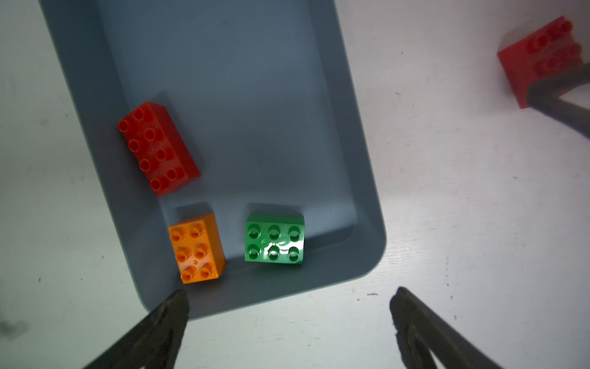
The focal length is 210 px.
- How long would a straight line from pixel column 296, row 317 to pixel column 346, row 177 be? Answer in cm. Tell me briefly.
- 13.2 centimetres or so.
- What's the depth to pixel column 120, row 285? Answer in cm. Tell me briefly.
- That's 19.9 centimetres.
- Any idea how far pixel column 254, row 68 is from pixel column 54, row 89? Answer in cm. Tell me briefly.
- Just about 18.1 centimetres.
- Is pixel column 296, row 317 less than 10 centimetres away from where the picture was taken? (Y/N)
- N.
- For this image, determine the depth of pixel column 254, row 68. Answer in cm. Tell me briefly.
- That's 17.2 centimetres.
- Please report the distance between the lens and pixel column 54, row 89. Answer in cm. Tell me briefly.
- That's 18.4 centimetres.
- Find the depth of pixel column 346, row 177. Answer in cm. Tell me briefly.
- Looks like 17.8 centimetres.
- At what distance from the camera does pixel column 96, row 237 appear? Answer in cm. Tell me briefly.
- 19.5 centimetres or so.
